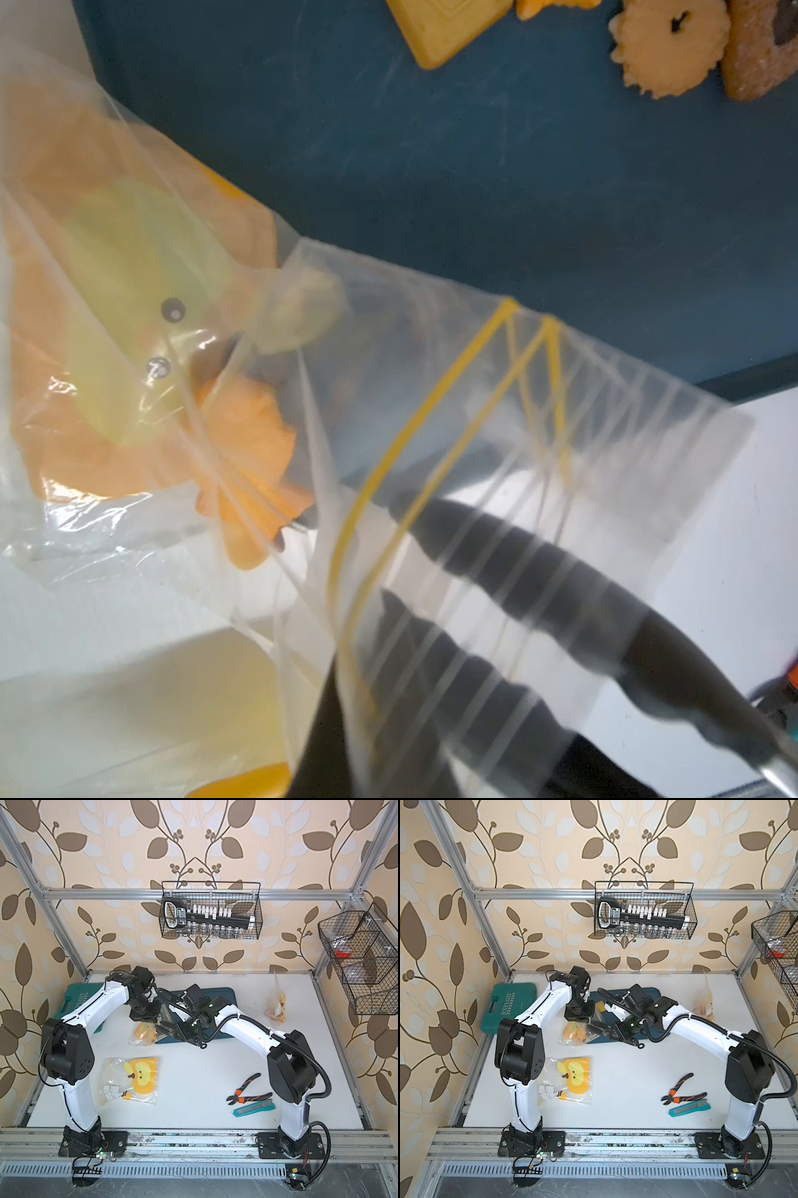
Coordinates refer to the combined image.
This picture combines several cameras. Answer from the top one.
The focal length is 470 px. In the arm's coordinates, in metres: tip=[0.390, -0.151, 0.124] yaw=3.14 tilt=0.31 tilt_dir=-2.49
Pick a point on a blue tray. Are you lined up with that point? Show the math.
Blue tray: at (581, 171)
Going straight down, the gripper lands at: (314, 431)
Gap right in the picture ~ 0.103 m
Gap up in the picture ~ 0.093 m
Picture right, in the arm's axes = (cos(yaw), sin(yaw)) = (cos(3.14), sin(3.14)) = (-1.000, 0.002)
Picture up, in the arm's axes = (-sin(yaw), cos(yaw)) = (-0.002, -1.000)
Move = gap right * picture right + gap up * picture up = 0.103 * (-1.000, 0.002) + 0.093 * (-0.002, -1.000) = (-0.103, -0.093) m
Target = tip + move = (0.390, -0.151) + (-0.103, -0.093) = (0.287, -0.244) m
Length of the move = sqrt((-0.103)**2 + (-0.093)**2) = 0.139 m
Lined up (within 0.02 m)? 0.139 >= 0.02, so no
